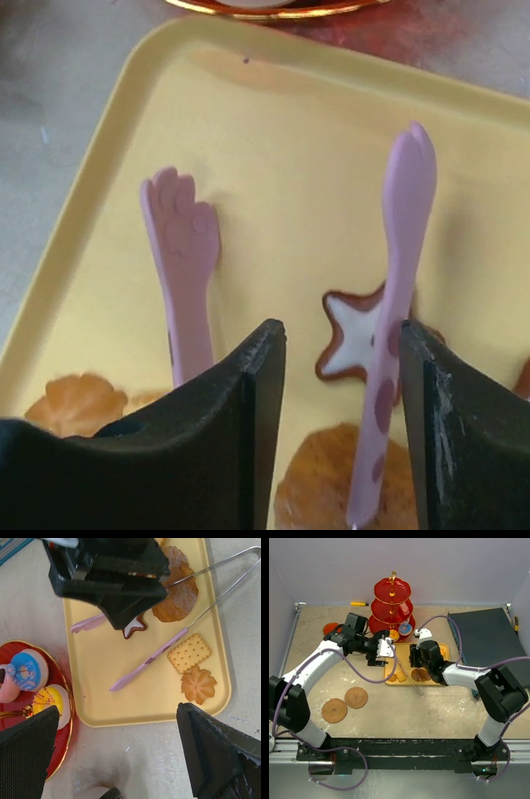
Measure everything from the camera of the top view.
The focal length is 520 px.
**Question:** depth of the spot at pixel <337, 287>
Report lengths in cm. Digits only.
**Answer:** 20.7

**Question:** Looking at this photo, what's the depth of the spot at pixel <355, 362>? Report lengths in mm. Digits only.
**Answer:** 193

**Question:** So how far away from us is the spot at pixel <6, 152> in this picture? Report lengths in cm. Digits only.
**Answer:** 26.4

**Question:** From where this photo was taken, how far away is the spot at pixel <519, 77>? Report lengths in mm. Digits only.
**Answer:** 204

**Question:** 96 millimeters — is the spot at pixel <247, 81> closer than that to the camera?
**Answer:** no

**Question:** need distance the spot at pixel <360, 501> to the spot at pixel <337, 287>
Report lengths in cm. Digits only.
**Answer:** 8.0

